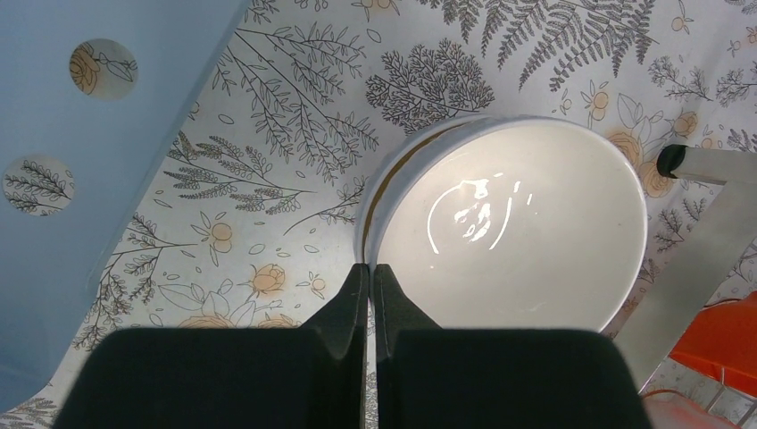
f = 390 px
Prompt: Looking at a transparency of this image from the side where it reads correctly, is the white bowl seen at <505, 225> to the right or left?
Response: Right

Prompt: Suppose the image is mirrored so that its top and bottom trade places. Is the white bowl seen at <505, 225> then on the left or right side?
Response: Right

